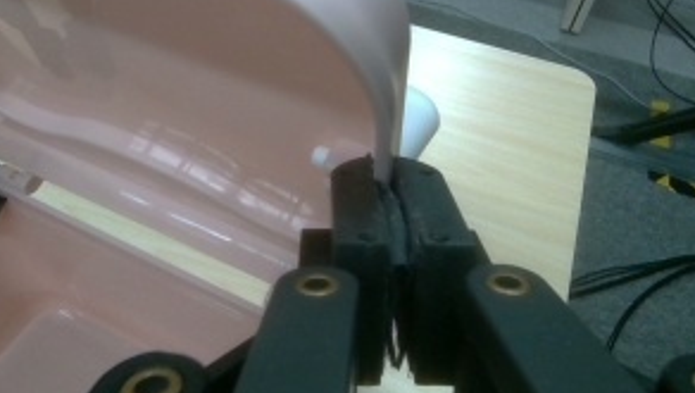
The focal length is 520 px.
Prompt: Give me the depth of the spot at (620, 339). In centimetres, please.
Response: The depth is 98.4 centimetres.

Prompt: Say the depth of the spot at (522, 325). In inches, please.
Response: Its depth is about 2.5 inches.

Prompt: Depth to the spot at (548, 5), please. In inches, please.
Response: 63.9 inches or so.

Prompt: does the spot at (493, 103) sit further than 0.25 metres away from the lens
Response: Yep

